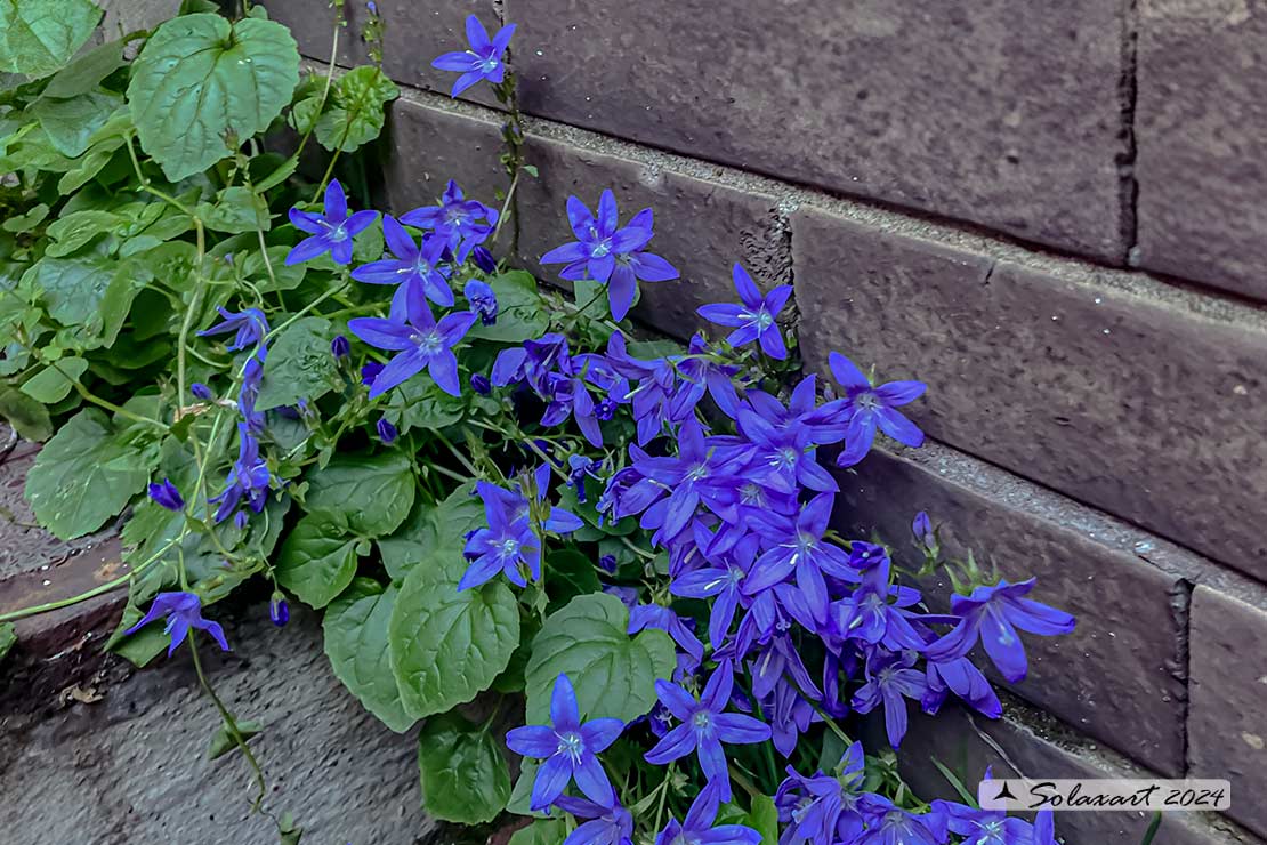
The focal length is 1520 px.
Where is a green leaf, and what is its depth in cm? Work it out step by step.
Position in the image: (449, 635)
Edge pixels: (434, 714), (460, 546)
Apparent span = √((460 − 434)² + (714 − 546)²) = 170 px
Actual span ≈ 5.4 cm
Depth = focal length × actual span / apparent span = 1520 × 5.4 / 170 = 48.3 cm
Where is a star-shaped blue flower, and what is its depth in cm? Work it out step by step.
Position in the image: (705, 727)
Edge pixels: (713, 672), (721, 799)
Apparent span = √((721 − 713)² + (799 − 672)²) = 127 px
Actual span ≈ 3.8 cm
Depth = focal length × actual span / apparent span = 1520 × 3.8 / 127 = 45.5 cm
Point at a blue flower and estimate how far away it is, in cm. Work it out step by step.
Position in the image: (1000, 626)
Edge pixels: (929, 646), (1067, 613)
Apparent span = √((1067 − 929)² + (646 − 613)²) = 142 px
Actual span ≈ 3.8 cm
Depth = focal length × actual span / apparent span = 1520 × 3.8 / 142 = 40.7 cm
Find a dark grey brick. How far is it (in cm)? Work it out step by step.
Position in the image: (584, 174)
Edge pixels: (394, 139), (785, 268)
Apparent span = √((785 − 394)² + (268 − 139)²) = 412 px
Actual span ≈ 15.0 cm
Depth = focal length × actual span / apparent span = 1520 × 15.0 / 412 = 55.3 cm
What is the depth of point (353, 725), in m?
0.56
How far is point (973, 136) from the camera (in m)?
0.42
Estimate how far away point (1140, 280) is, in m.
0.40
